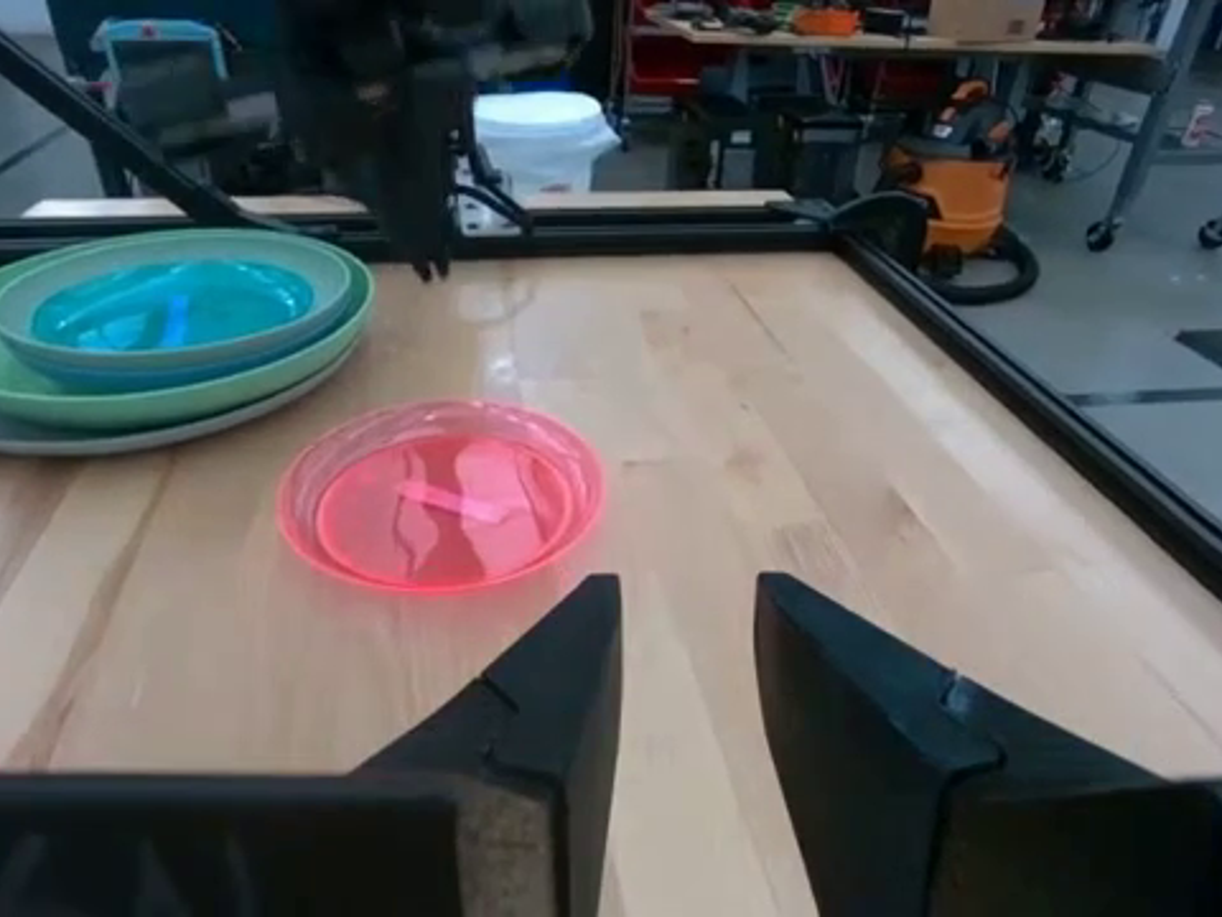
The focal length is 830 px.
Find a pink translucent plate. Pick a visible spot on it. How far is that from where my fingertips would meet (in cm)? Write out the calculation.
Where the fingertips would meet: at (683, 608), depth: about 10.9 cm
Pink translucent plate: at (439, 497), depth: about 41.5 cm
Ahead = object depth - fingertip depth = 41.5 - 10.9 = 30.6 cm
Right of the fingertips: about -9.3 cm
Down from the fingertips: about -0.3 cm
Straight-line distance = sqrt(ahead^2 + right^2 + down^2) = sqrt(30.6^2 + (-9.3)^2 + (-0.3)^2) = 32.0 cm
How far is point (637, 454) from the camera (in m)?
0.457
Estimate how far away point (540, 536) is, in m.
0.394
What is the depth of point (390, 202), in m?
0.331
